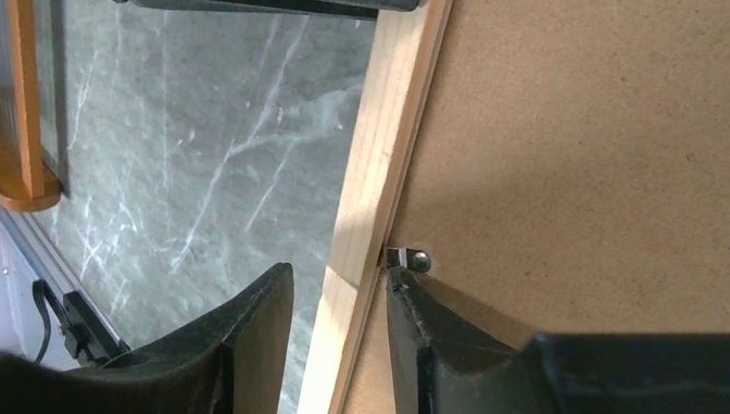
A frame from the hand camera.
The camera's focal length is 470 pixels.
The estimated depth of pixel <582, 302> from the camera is 11.8 cm.
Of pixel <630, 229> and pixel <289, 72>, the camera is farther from pixel <289, 72>.
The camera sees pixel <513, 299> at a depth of 13.1 cm.
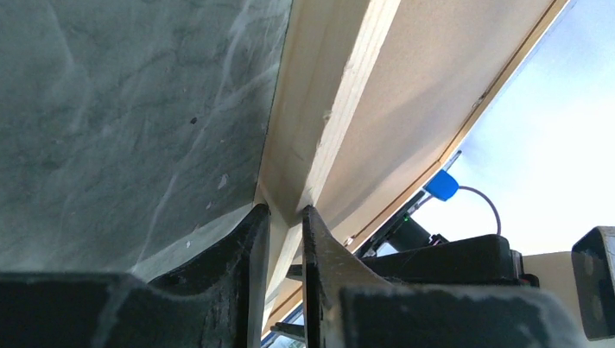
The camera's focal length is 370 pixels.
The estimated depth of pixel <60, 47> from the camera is 5.7 cm.
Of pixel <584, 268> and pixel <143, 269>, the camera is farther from pixel <584, 268>.
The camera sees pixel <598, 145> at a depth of 68.3 cm.
